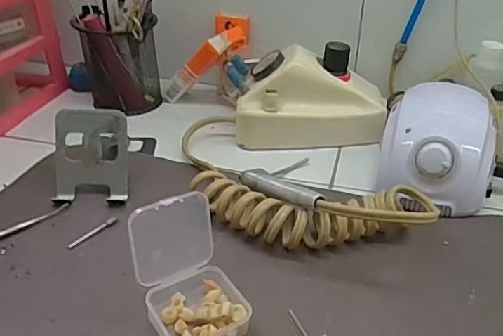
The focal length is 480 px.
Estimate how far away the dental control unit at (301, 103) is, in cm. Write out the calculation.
Opposite edges: (236, 100), (385, 100)
Physical size ≈ 16.3 cm
Apparent size = 385 - 236 = 149 px
Distance from the camera = focal length × physical size / apparent size = 480 × 16.3 / 149 = 52.5 cm
